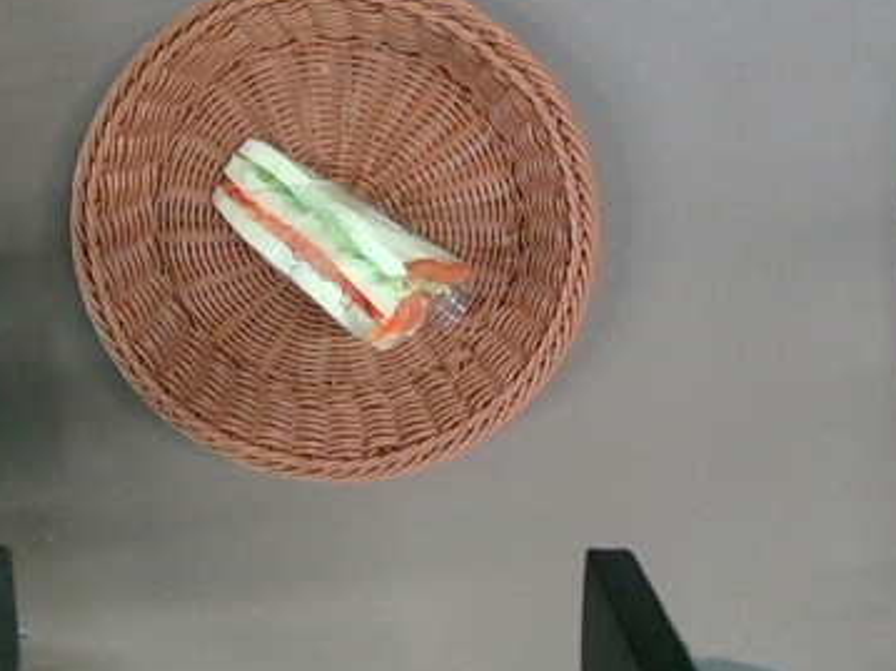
Current distance from fingertips to the round reddish-brown wicker basket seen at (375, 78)? Answer: The fingertips are 16.6 in from the round reddish-brown wicker basket.
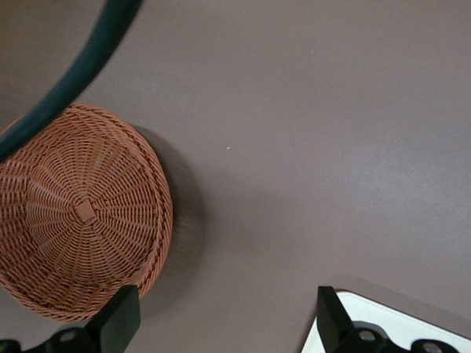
Current distance from fingertips to the round reddish-brown wicker basket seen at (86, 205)? Answer: The fingertips are 14.1 in from the round reddish-brown wicker basket.
